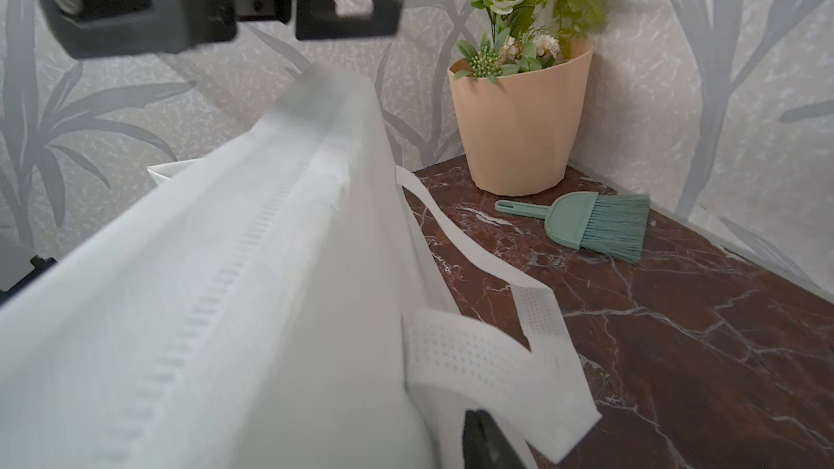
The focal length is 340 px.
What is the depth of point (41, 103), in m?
0.531
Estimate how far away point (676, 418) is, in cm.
26.6
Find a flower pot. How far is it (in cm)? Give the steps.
Position in the image: (519, 124)
Edges: (460, 133), (582, 111)
Span in the image = sqrt((582 - 460)^2 + (133 - 111)^2) = 124 px
Actual span ≈ 17.4 cm
Depth = focal length * actual span / span in the image = 340 * 17.4 / 124 = 47.7 cm
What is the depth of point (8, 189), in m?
0.569
